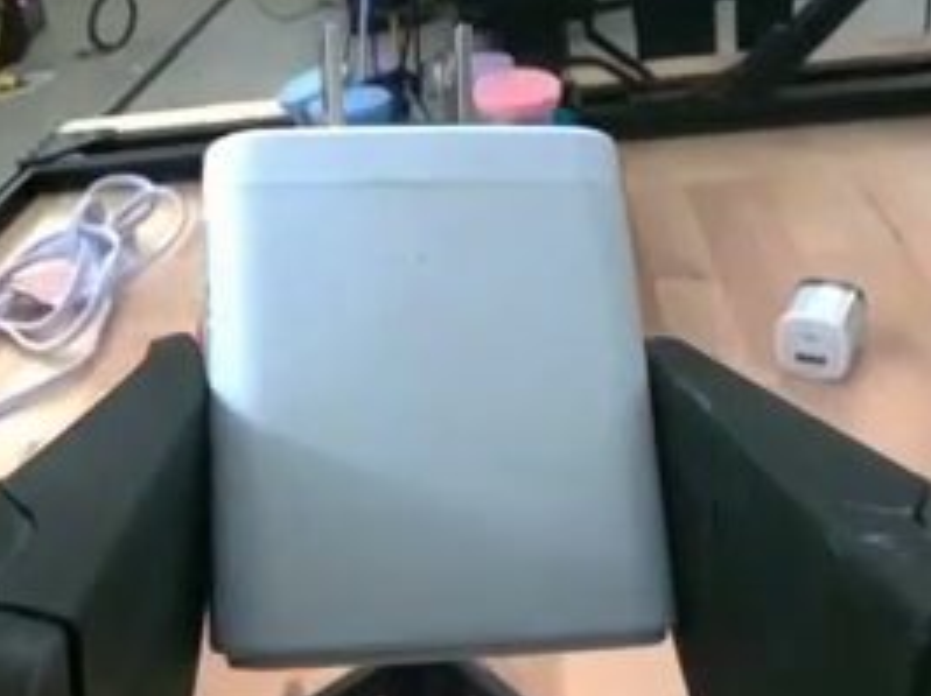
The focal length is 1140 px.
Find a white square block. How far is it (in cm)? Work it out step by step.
Position in the image: (432, 389)
Edges: (429, 128), (442, 660)
Apparent span = √((442 − 429)² + (660 − 128)²) = 532 px
Actual span ≈ 4.3 cm
Distance = focal length × actual span ÷ apparent span = 1140 × 4.3 ÷ 532 = 9.2 cm
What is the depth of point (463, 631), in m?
0.086
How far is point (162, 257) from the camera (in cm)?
67.7
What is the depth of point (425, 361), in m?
0.092
